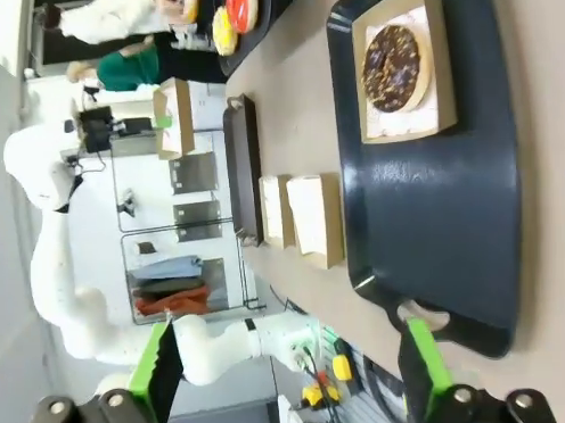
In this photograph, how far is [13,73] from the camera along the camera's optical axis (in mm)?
3438

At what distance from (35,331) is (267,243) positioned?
3.65 metres

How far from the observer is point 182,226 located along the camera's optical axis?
4.25 metres

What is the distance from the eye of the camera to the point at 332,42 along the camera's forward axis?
51.7 centimetres

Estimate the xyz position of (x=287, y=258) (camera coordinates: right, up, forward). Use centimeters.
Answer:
(1.1, -10.1, 87.6)

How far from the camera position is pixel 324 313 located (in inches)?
28.29

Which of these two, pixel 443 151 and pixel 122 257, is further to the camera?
pixel 122 257

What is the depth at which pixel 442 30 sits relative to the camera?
0.33 meters

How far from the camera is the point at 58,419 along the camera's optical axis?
0.262 feet

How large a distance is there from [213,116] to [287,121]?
3642mm

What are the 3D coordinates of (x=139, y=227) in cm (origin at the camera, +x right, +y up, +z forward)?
(-149.2, -17.1, 414.4)

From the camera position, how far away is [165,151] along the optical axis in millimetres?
775

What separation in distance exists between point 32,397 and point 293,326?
10.659 ft

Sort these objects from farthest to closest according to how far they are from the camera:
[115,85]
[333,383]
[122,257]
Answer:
[122,257] → [115,85] → [333,383]

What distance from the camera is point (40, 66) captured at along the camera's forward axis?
12.379 ft

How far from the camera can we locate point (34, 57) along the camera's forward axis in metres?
3.74

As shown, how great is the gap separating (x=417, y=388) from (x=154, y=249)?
170.44 inches

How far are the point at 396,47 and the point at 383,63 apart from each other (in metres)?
0.03

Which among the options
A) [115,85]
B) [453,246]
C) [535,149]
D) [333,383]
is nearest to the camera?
[535,149]

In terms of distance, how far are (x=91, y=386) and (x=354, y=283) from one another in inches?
179.90

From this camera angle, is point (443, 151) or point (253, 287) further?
point (253, 287)

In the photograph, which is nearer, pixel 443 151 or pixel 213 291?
pixel 443 151

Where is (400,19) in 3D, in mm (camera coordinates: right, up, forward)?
(113, 185, 359)
